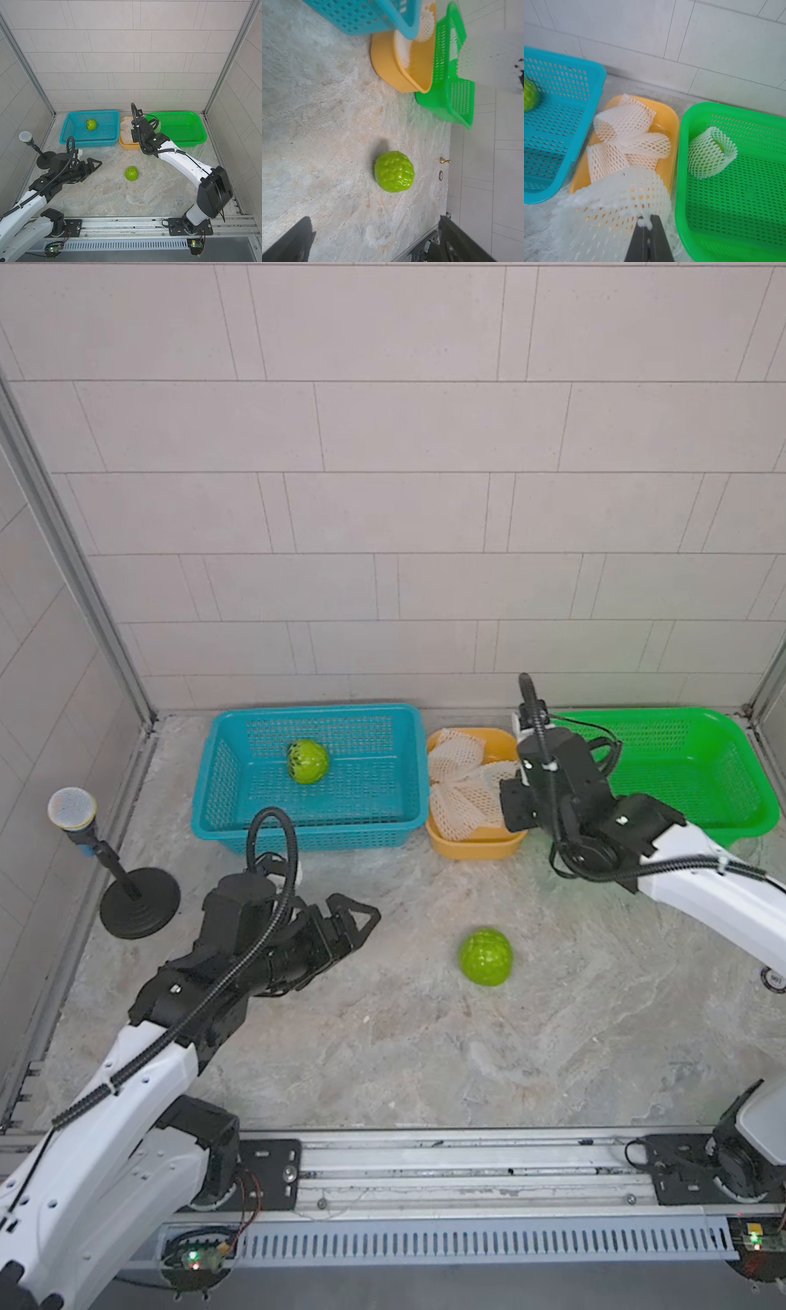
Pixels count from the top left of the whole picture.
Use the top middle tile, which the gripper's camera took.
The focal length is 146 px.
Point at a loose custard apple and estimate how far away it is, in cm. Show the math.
Pixel: (394, 171)
Edge pixels: (374, 175), (413, 168)
Span in pixels = √((413 − 374)² + (175 − 168)²) = 40 px
True span ≈ 7.1 cm
Distance from the camera = focal length × true span ÷ span in pixels = 146 × 7.1 ÷ 40 = 25.9 cm
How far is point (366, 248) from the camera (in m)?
0.275
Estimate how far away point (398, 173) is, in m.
0.247
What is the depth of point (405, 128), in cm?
37.3
